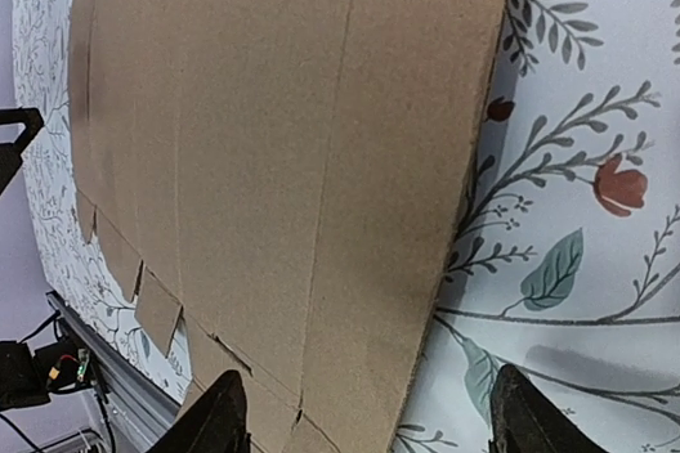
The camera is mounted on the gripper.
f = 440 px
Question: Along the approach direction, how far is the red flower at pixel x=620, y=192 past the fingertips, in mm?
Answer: about 10 mm

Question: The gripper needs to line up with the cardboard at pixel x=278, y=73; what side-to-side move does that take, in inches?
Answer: 1.1 in to the left

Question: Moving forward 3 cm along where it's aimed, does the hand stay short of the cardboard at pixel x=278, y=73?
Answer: yes

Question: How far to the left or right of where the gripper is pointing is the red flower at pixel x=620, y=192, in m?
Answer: 0.054 m to the right

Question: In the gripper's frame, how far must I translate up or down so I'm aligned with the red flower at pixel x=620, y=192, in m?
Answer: 0.047 m up

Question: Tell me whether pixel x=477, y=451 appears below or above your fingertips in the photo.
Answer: below

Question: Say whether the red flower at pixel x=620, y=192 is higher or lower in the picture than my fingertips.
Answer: higher

